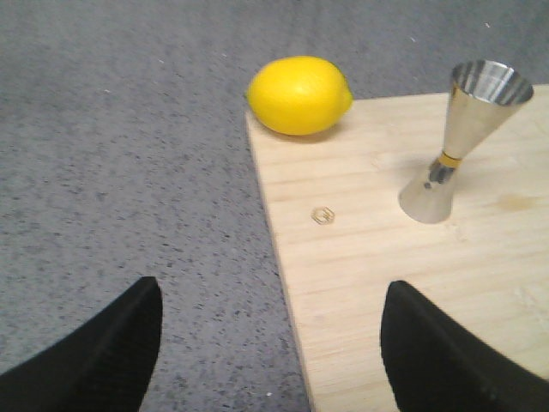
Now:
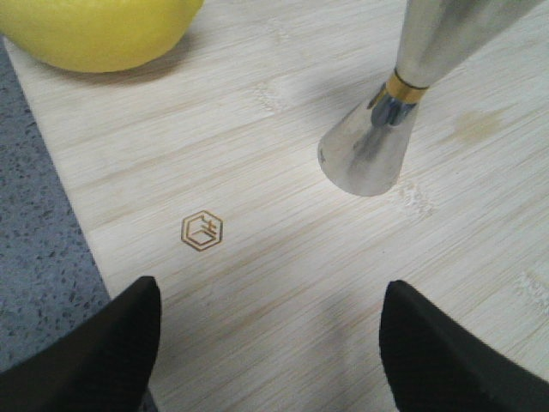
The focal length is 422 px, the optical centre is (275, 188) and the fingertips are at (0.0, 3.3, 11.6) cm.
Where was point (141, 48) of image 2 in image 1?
[312, 125]
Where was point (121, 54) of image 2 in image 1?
[302, 126]
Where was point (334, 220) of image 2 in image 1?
[399, 228]
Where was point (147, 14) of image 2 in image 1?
[321, 108]
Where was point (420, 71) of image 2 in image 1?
[453, 148]
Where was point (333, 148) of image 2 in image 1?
[407, 192]
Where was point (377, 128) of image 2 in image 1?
[432, 182]
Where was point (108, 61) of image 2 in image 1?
[295, 129]
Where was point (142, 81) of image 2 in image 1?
[309, 142]
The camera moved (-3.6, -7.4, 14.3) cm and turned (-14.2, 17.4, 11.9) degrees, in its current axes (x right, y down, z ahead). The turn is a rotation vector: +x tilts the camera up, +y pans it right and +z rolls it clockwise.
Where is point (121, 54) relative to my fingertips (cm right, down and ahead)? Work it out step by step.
Same point in image 1: (302, 126)
Lens distortion: small, but the point shifts too little to triangulate reliably
Depth by eye ≈ 17.5 cm
Right of the camera = (x - centre x) × depth / focal length = (121 - 275) × 17.5 / 422 = -6.4 cm
Down from the camera = (y - centre y) × depth / focal length = (54 - 188) × 17.5 / 422 = -5.6 cm
From the fingertips = (right, down, depth) - fingertips = (-6.4, -5.6, 17.5) - (0.0, 3.3, 11.6) = (-6.4, -8.9, 5.9) cm
If I closed now, would that point be between the fingertips? no
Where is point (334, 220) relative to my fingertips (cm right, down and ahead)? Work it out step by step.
Same point in image 1: (399, 228)
Lens distortion: small
With the camera's turn undone = (399, 228) rotated by (14.2, -17.4, -11.9) degrees = (263, 111)
Shift in y = 111 - 220 = -109 px
Pixels from centre = 111 - 188 = -77 px
Depth = (focal length × move down - pixels from centre × move ahead) / shift = (422 × (-7.4) - (-77) × 14.3) / (-109) = (-3122.8 - (-1101.1)) / (-109) = -2021.7 / (-109) = 18.5 cm
Right of the camera = (x - centre x) × depth / focal length = (334 - 275) × 18.5 / 422 = 2.6 cm
Down from the camera = (y - centre y) × depth / focal length = (220 - 188) × 18.5 / 422 = 1.4 cm
From the fingertips = (right, down, depth) - fingertips = (2.6, 1.4, 18.5) - (0.0, 3.3, 11.6) = (2.6, -1.9, 6.9) cm
If I closed now, would that point be between the fingertips? no
